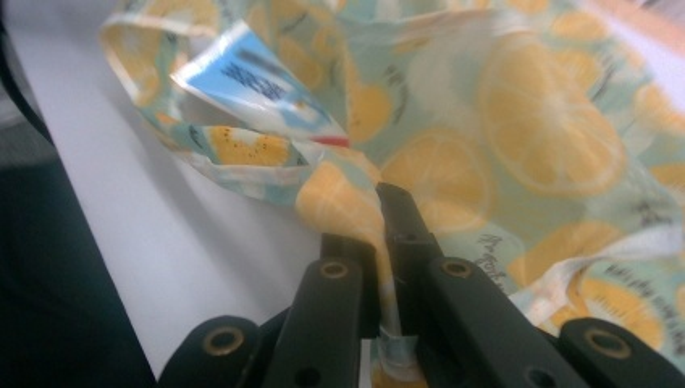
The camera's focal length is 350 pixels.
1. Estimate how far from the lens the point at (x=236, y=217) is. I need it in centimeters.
Close to 22.1 cm.
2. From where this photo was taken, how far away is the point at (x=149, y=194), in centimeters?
I'd estimate 22.5 cm.
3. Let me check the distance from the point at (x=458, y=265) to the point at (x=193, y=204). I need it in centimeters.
That's roughly 19.2 cm.
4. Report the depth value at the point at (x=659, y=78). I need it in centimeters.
That's 32.4 cm.
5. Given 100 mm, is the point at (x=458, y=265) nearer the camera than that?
yes
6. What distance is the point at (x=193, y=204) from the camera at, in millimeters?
Its depth is about 223 mm.
